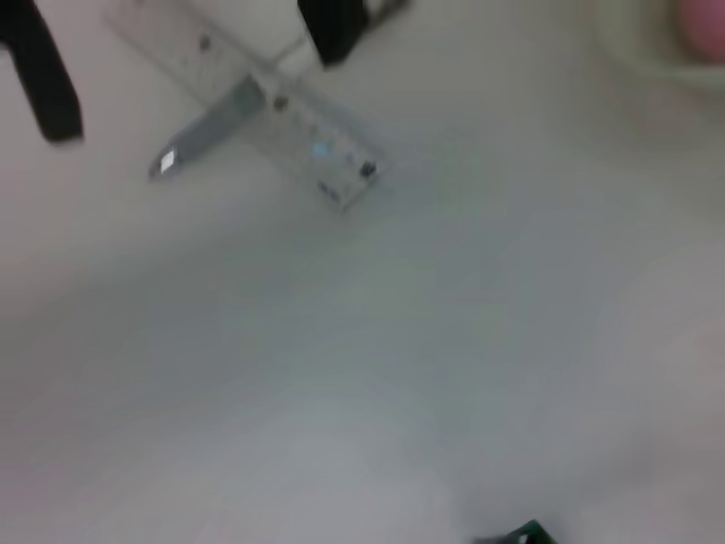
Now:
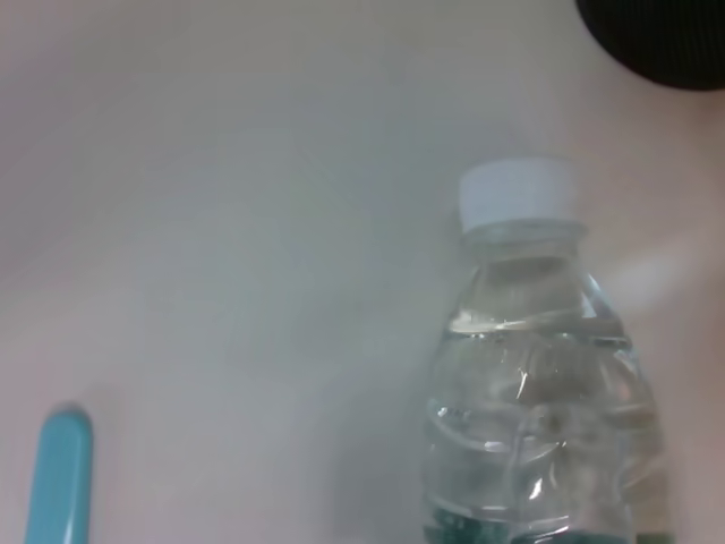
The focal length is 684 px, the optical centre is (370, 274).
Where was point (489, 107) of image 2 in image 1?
out of view
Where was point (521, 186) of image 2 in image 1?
out of view
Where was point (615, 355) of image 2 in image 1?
out of view
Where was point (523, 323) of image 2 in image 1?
out of view
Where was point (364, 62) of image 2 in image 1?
[652, 359]
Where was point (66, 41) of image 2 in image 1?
[385, 276]
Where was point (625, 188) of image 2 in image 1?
out of view
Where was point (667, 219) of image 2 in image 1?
out of view
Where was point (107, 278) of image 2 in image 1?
[378, 502]
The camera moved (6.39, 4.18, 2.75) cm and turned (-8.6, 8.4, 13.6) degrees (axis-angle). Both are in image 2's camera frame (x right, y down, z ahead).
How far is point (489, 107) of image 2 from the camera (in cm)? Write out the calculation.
Same point in image 1: out of view, so can't triangulate
Estimated depth ≈ 22.0 cm
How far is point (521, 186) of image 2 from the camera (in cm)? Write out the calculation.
Same point in image 1: out of view, so can't triangulate
Estimated depth ≈ 21.1 cm
